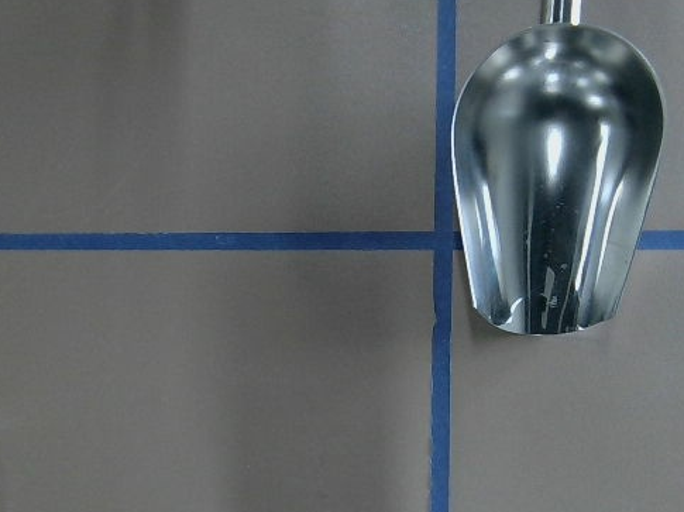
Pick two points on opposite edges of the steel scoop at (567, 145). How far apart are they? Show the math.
Physical size ≈ 9.5 cm
Edge pixels: (452, 145), (660, 145)
Size in pixels = 660 − 452 = 208 px
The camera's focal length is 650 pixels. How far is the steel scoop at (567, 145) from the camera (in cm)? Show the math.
Distance = focal length × physical size / size in pixels = 650 × 9.5 / 208 = 29.7 cm
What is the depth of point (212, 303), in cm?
36.8
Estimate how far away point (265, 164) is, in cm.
36.7
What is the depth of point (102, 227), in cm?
37.8
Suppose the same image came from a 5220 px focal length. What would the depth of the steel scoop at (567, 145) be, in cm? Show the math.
Distance = focal length × physical size / size in pixels = 5220 × 9.5 / 208 = 238.4 cm
